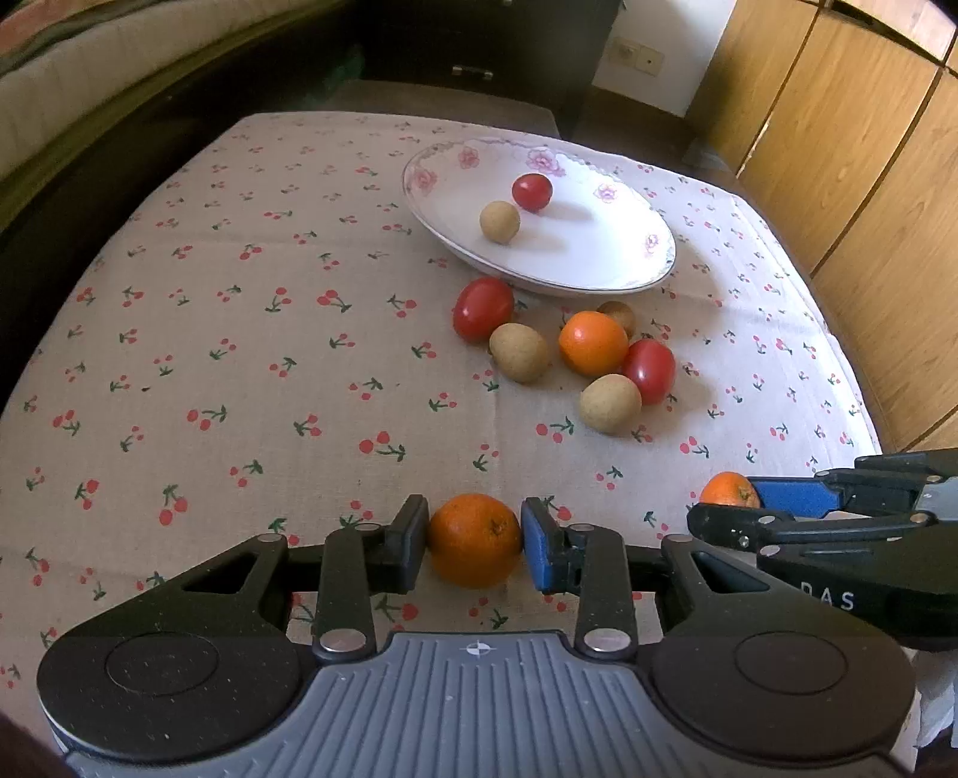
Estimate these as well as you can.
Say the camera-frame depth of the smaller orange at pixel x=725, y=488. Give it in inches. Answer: 7.2 inches
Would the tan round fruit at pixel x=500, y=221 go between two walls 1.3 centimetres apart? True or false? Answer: false
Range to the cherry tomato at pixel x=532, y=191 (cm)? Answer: 28.6 centimetres
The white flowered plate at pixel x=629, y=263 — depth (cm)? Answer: 27.9 centimetres
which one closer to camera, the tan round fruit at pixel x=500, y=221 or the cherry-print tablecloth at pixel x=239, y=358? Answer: the cherry-print tablecloth
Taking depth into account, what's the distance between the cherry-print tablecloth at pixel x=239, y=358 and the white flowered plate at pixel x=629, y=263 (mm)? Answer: 244 millimetres
